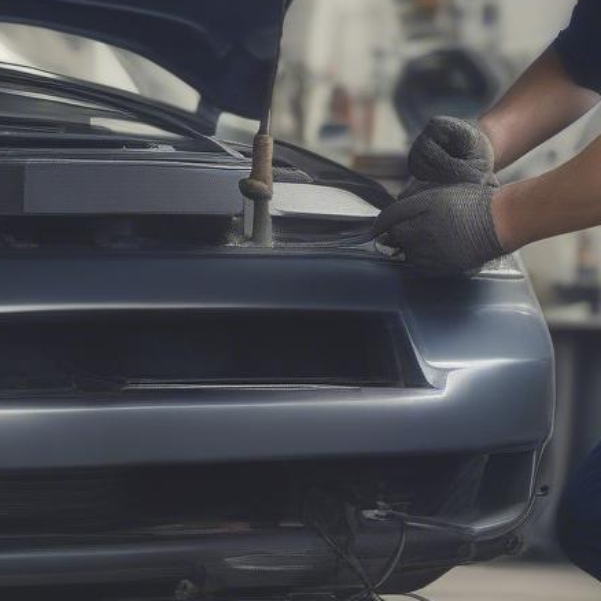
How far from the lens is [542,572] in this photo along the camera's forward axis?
17.9 ft

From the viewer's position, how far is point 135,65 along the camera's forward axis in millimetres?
3499

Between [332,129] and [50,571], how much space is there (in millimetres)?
5158

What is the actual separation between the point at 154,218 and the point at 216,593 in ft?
1.63

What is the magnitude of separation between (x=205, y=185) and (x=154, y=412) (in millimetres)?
380

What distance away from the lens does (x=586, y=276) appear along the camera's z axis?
6.42m

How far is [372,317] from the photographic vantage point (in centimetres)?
266

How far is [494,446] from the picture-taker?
272cm

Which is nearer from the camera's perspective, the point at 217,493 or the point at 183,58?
the point at 217,493

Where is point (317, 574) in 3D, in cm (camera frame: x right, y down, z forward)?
(2, 33, 256)

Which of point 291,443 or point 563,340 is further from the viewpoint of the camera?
point 563,340

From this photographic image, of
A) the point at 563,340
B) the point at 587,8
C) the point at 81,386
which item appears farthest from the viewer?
the point at 563,340

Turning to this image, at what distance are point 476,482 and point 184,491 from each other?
429 millimetres

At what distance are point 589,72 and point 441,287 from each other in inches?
23.9

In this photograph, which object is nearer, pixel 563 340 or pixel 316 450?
pixel 316 450

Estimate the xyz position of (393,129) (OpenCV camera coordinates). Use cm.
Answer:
(33, -60, 727)

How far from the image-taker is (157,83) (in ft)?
11.8

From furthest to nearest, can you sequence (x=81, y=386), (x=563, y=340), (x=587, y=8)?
(x=563, y=340)
(x=587, y=8)
(x=81, y=386)

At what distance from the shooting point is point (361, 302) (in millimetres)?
2638

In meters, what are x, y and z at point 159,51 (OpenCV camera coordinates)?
(-0.23, -0.41, 3.43)

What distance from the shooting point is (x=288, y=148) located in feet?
10.8

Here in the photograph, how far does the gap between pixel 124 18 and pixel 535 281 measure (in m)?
3.25

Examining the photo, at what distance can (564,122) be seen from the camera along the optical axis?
3206 mm
